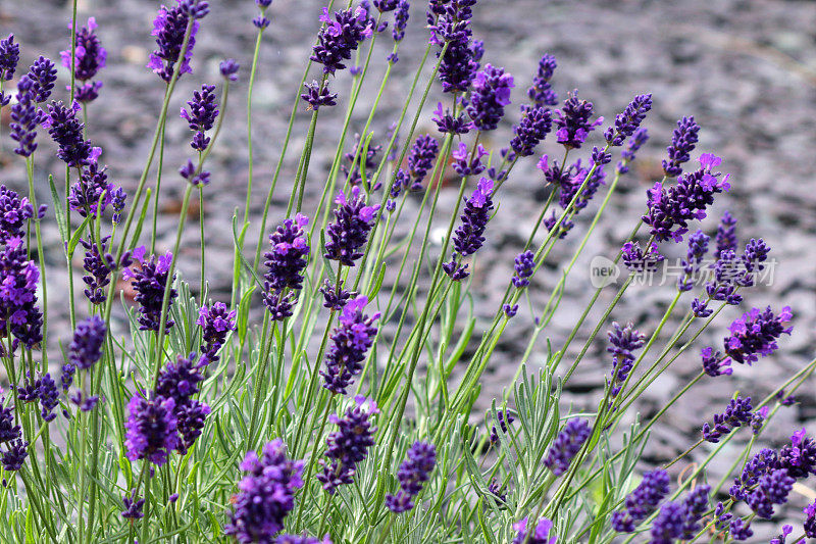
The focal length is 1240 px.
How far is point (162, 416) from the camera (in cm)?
66.9
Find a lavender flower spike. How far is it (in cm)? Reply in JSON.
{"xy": [566, 446], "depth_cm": 64.9}
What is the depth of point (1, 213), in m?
0.772
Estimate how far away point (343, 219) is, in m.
0.747
